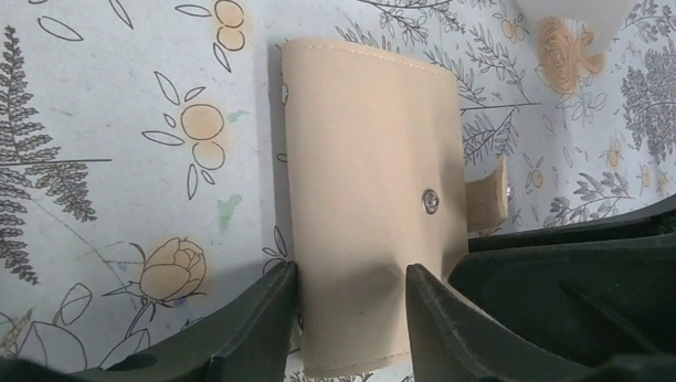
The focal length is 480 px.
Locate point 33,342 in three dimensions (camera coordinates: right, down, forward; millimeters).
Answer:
(-72, 36, 113)

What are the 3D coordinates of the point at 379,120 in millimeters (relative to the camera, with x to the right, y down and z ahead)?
(14, -23, 158)

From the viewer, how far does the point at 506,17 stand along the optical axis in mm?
240

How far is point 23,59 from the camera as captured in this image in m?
0.119

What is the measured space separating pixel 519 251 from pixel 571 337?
0.109ft

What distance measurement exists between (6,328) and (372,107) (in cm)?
11.6

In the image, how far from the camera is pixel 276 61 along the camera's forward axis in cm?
16.0

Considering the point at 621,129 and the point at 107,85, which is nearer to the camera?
the point at 107,85

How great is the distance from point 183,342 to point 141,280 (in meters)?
0.050

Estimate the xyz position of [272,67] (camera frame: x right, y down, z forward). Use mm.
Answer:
(-21, -40, 159)

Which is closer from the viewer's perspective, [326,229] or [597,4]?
[326,229]

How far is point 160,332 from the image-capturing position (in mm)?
129

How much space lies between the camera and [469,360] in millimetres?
73

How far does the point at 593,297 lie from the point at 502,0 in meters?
0.159

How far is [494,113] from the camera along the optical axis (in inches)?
8.88

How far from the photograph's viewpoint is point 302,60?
153 mm

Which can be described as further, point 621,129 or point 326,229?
point 621,129

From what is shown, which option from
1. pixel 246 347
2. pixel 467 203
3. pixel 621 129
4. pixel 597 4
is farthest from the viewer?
pixel 621 129

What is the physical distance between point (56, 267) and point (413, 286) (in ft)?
0.290

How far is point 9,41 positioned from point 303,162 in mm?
80

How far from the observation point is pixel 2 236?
11.2 cm

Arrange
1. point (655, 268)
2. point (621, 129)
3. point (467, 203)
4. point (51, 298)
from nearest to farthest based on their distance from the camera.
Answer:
point (51, 298) < point (655, 268) < point (467, 203) < point (621, 129)

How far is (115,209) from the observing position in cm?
12.7
